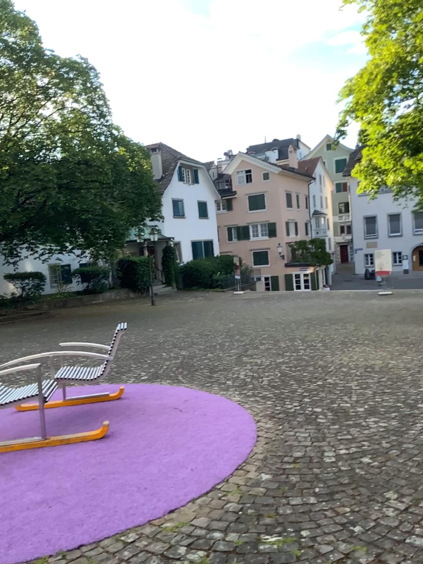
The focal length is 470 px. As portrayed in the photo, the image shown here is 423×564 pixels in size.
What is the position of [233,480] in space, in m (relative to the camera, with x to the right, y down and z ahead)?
(0.15, 1.34, 3.08)

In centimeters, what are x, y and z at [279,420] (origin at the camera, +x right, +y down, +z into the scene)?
(63, 132, 425)

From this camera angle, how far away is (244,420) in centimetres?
427

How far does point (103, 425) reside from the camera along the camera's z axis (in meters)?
4.30

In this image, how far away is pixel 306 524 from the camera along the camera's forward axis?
2.45 metres

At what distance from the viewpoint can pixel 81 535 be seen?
2.46 meters

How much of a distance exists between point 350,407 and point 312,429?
2.16 ft

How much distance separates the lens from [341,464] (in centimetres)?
316

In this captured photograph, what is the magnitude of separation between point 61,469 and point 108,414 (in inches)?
50.5

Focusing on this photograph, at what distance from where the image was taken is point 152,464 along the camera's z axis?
339 centimetres

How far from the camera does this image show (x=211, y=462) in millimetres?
3359

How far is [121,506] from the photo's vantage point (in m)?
2.77

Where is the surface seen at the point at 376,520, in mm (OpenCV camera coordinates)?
(859, 1262, 2420)

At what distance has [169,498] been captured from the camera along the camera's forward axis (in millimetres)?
2840
